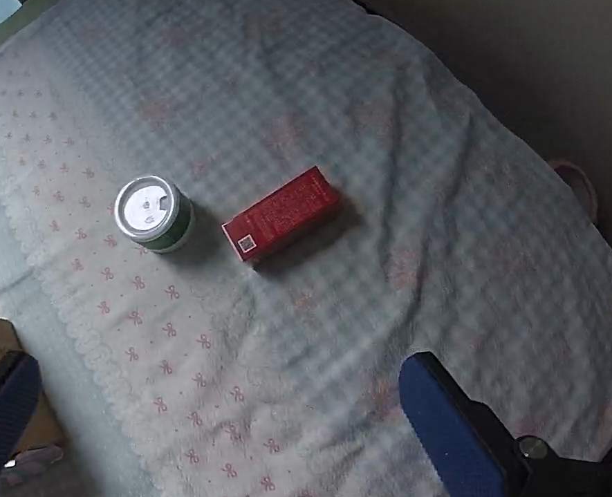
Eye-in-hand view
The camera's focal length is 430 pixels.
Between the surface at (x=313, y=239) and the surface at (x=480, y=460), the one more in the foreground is the surface at (x=480, y=460).
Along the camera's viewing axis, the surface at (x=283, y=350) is 385 mm out.
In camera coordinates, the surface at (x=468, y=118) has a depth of 421 mm.
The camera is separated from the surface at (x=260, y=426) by 368 mm.
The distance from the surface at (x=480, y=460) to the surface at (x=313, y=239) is 336 mm.
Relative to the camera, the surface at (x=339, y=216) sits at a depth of 407 mm.
